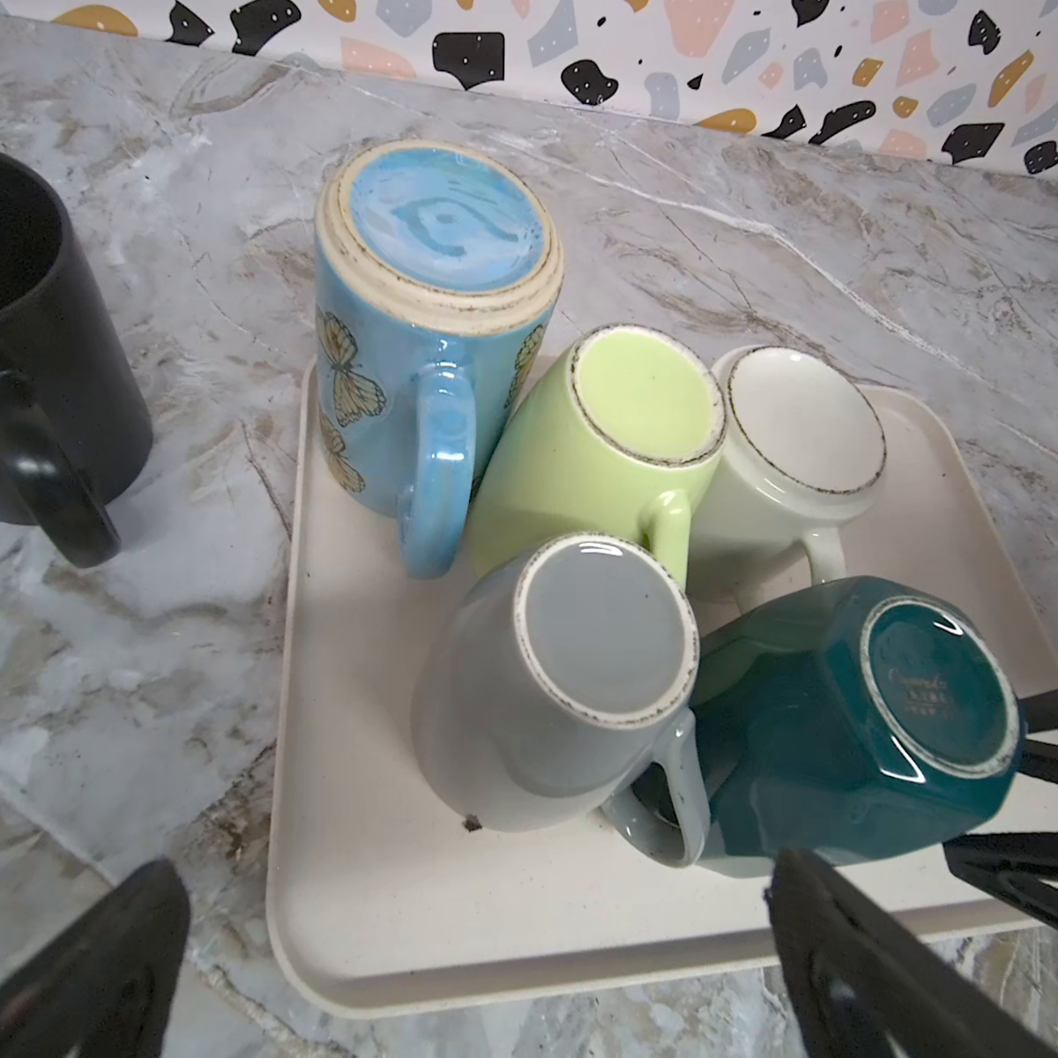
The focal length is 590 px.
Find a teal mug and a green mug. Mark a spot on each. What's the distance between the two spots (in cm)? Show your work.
Teal mug: at (859, 736), depth ≈ 15.3 cm
Green mug: at (607, 457), depth ≈ 18.1 cm
Offset in the image plane ≈ 9.3 cm
Depth offset = 18.1 − 15.3 = 2.8 cm
Distance = √(offset in the image plane² + depth offset²) = √(9.3² + 2.8²) = 9.7 cm
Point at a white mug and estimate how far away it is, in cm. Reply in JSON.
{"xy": [800, 472], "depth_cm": 22.4}
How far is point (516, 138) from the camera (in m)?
0.421
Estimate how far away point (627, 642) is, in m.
0.156
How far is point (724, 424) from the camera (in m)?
0.194
